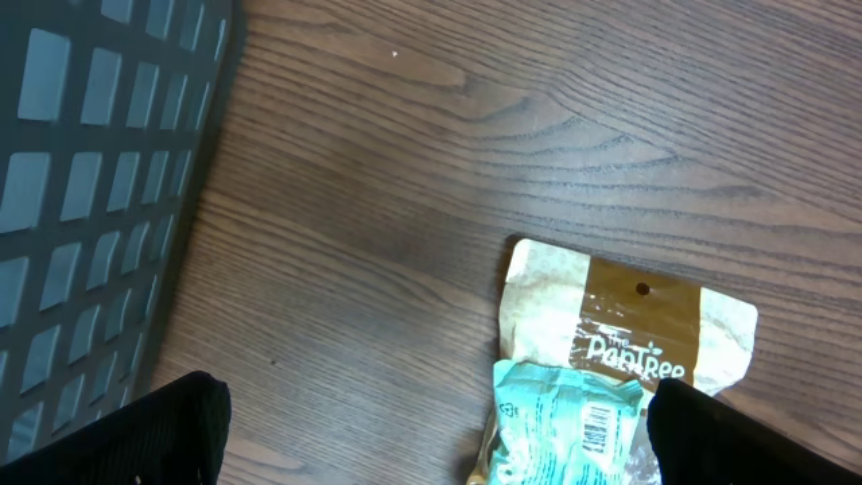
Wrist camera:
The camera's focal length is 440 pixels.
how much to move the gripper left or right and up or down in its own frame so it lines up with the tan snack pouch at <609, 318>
The gripper should go 99 millimetres to the right and 72 millimetres down.
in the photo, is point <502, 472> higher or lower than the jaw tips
In the photo, point <502, 472> appears lower than the jaw tips.
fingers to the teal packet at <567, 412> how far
I estimate 169 millimetres.
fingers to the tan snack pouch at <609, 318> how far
I estimate 178 millimetres.
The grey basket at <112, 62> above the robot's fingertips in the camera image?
Yes.
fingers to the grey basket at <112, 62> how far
I estimate 154 millimetres.
